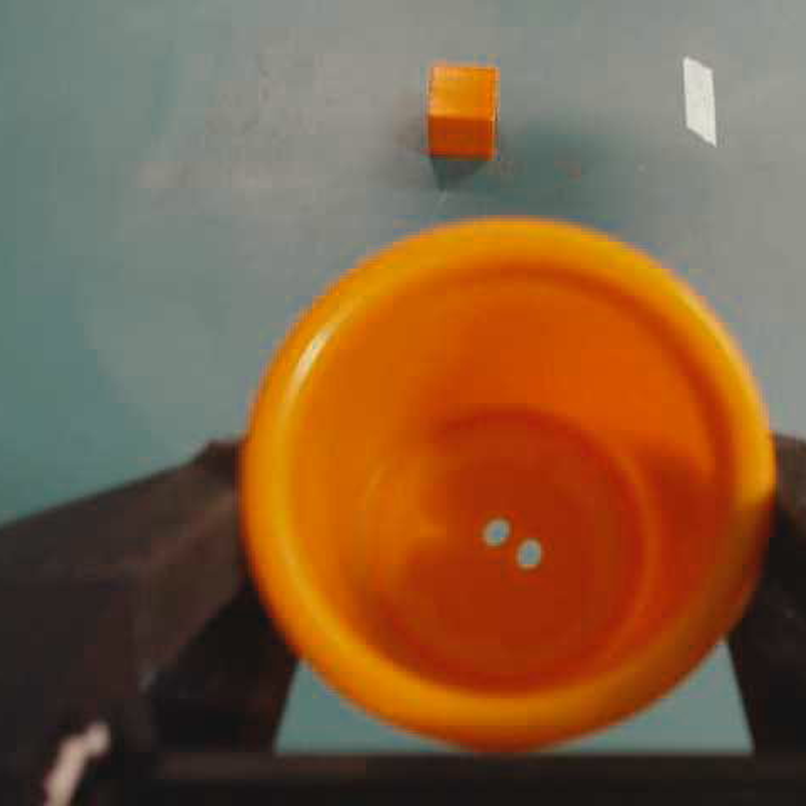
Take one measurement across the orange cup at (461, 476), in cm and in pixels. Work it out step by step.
Physical size ≈ 5.7 cm
Edge pixels: (247, 443), (766, 524)
Size in pixels = √((766 − 247)² + (524 − 443)²) = 525 px
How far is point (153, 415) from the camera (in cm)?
37.6
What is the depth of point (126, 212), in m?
0.409
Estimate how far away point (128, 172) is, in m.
0.416
